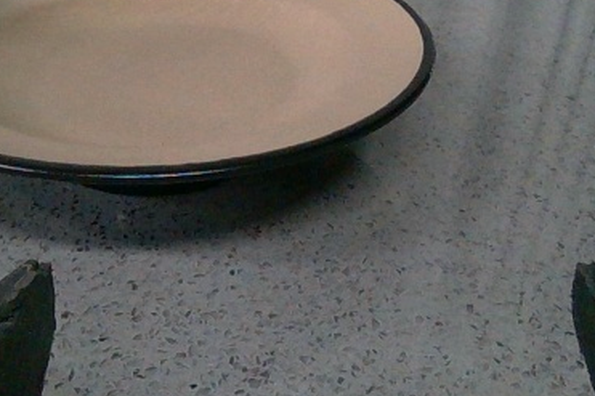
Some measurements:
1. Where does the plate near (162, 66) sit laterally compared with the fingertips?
Left 48 millimeters
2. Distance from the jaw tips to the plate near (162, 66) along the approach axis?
197 millimeters
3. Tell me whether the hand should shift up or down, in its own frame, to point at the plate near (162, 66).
Down
